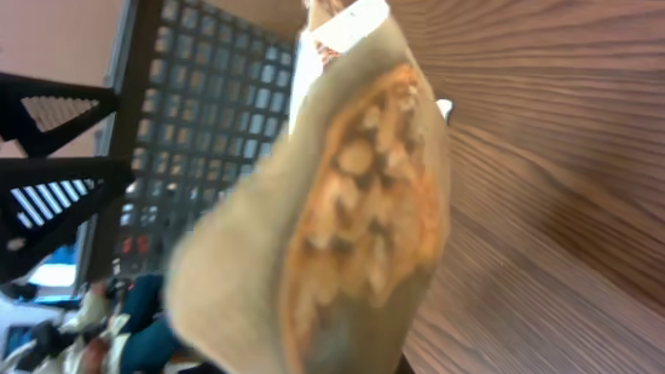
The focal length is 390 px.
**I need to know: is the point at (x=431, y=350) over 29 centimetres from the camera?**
yes

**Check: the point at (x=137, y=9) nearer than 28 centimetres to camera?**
no

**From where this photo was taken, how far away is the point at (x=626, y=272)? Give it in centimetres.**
24.1 centimetres

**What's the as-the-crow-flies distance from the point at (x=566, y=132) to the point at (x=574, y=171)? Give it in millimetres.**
30 millimetres

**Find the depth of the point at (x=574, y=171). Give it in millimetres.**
276 millimetres

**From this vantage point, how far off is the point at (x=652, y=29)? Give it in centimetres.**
24.6 centimetres

